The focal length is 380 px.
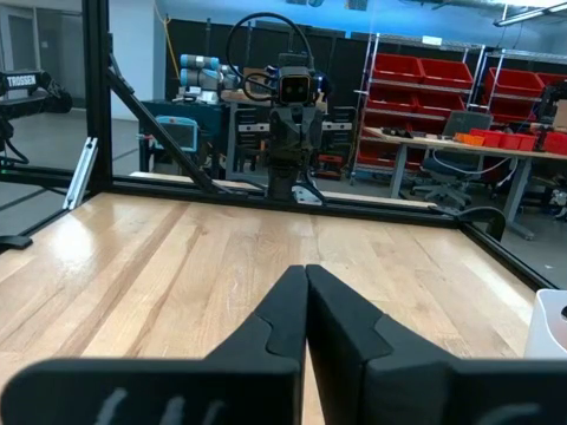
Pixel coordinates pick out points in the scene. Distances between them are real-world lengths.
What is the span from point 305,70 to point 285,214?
0.883 feet

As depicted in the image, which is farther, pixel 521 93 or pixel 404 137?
pixel 521 93

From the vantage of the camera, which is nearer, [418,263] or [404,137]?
[418,263]

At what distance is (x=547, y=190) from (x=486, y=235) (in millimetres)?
3907

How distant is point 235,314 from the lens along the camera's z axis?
407 mm

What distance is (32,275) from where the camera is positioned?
1.391 ft

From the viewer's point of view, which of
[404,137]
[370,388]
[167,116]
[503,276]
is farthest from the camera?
[404,137]

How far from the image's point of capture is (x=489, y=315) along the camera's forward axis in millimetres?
470

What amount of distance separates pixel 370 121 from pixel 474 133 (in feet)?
3.281

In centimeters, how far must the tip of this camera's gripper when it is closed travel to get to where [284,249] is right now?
47.1

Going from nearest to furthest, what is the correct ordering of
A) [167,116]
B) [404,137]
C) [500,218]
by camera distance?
[500,218], [167,116], [404,137]

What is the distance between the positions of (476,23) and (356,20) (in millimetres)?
1335

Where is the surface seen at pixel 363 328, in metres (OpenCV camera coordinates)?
(0.014, 0.021, 0.069)

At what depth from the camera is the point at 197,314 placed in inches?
15.66

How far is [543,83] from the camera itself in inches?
145.54

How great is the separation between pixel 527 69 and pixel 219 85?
3.117 meters

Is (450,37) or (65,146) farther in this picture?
(450,37)

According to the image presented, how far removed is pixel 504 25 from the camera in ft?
14.234

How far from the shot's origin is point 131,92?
0.695 m

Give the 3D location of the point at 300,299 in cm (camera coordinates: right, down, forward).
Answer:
(0.3, 1.8, 8.2)

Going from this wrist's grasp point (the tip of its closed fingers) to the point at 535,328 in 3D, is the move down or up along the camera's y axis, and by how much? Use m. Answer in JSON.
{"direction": "down", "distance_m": 0.086}

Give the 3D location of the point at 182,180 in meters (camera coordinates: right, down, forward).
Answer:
(-0.217, -0.069, 0.813)

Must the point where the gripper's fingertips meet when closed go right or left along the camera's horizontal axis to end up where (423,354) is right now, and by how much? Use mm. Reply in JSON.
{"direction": "right", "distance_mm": 17}

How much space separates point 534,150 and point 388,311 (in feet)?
10.788

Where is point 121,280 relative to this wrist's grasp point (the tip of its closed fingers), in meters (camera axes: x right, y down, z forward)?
(-0.196, 0.060, 0.331)

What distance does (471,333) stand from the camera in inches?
16.91

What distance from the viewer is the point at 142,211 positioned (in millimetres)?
658
